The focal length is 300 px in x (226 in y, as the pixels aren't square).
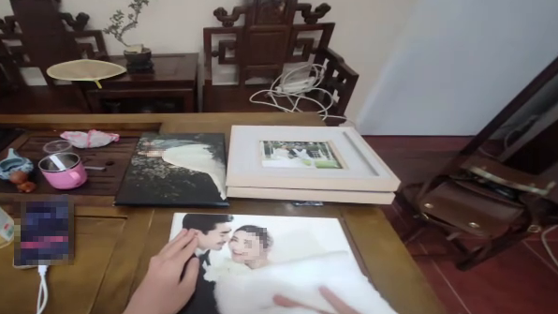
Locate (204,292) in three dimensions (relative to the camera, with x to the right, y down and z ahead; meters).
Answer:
(-0.085, 0.221, 0.340)

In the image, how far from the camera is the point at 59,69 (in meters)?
1.046

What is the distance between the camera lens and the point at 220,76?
161.7cm

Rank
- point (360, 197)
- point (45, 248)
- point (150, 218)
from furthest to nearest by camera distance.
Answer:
point (360, 197), point (150, 218), point (45, 248)

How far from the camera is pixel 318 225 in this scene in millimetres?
483

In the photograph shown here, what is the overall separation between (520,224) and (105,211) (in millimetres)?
1239

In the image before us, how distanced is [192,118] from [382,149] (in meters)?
2.094

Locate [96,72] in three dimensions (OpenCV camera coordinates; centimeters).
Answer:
(-69.5, -44.8, 107.6)

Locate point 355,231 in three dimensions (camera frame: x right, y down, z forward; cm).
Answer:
(11.3, 15.5, 50.9)

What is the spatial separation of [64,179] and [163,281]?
0.370m

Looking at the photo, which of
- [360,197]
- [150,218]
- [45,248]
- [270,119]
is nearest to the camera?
[45,248]

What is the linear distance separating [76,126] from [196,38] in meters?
0.971

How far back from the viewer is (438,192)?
111.5 cm

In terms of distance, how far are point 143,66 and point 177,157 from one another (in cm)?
85.9

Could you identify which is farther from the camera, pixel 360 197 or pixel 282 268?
pixel 360 197

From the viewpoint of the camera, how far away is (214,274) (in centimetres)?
36.2

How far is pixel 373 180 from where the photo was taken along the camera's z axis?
0.535 meters

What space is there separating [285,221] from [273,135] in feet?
0.927

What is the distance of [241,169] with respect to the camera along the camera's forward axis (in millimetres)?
523

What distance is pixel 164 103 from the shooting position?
1.337 metres

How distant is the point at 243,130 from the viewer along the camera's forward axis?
67.3 centimetres

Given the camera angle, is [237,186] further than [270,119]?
No
